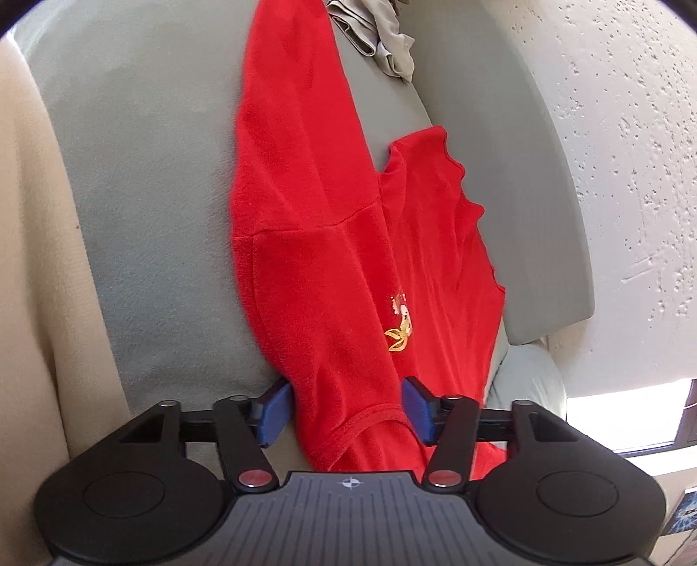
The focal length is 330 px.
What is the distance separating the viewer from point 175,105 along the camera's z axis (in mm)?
111

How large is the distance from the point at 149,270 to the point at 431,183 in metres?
0.397

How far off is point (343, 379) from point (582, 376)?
97.1 cm

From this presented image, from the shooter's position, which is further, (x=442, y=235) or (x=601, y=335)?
(x=601, y=335)

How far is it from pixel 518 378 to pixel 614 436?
0.890m

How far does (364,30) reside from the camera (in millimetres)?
322

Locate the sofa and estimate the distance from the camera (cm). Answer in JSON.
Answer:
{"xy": [144, 209], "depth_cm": 10.1}

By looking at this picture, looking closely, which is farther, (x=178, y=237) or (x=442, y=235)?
(x=442, y=235)

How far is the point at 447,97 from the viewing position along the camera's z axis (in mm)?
515

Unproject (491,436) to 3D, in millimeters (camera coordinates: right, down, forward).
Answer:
(43, 41, 89)

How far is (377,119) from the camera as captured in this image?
12.64 inches

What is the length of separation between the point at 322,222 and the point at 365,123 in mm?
200

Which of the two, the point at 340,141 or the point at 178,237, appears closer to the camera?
the point at 178,237

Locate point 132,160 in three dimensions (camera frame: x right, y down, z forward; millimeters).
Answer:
(-86, -57, 96)

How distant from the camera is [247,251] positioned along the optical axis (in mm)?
129

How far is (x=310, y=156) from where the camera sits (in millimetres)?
168

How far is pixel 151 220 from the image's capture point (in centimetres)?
10.3

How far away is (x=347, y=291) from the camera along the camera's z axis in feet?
0.539
